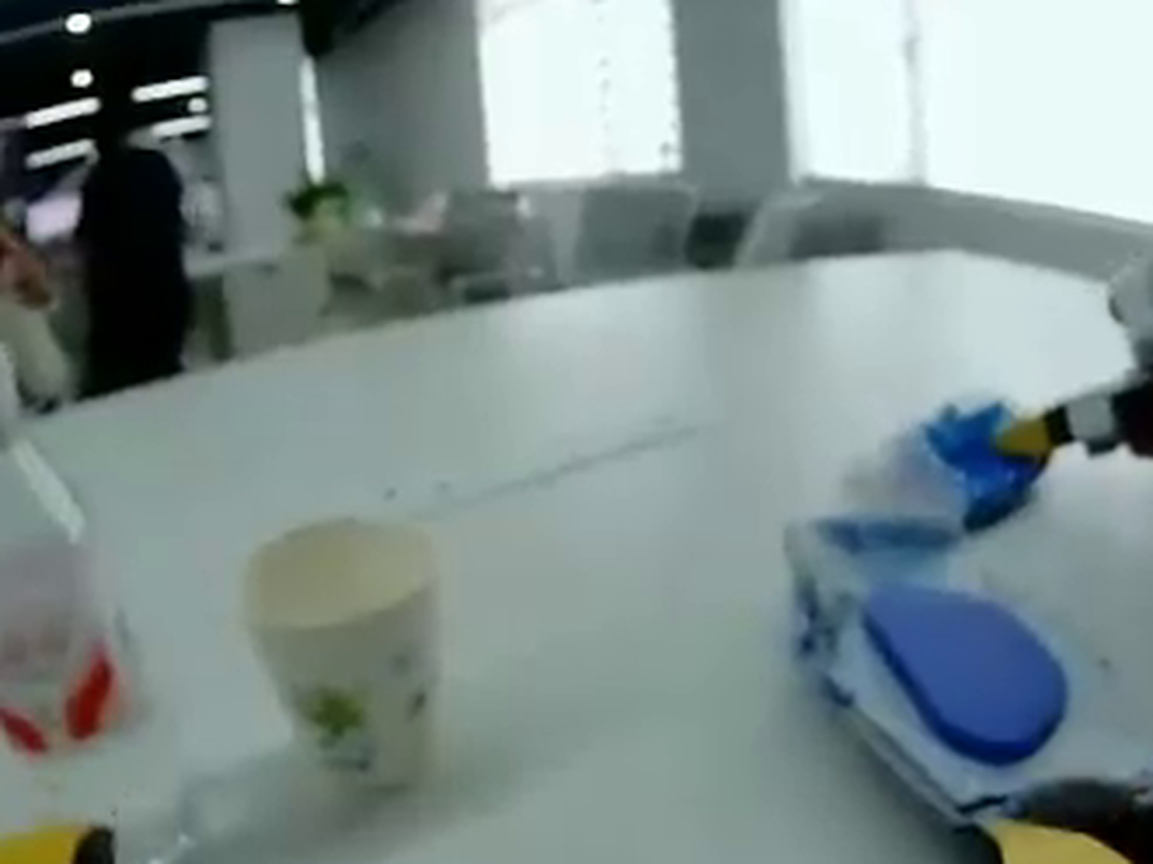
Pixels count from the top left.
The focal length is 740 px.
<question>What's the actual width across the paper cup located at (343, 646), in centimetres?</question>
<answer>5.6 cm wide.</answer>
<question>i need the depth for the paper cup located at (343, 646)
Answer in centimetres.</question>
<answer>It's 20.7 cm away.</answer>
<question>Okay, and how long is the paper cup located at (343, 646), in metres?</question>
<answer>0.086 m.</answer>
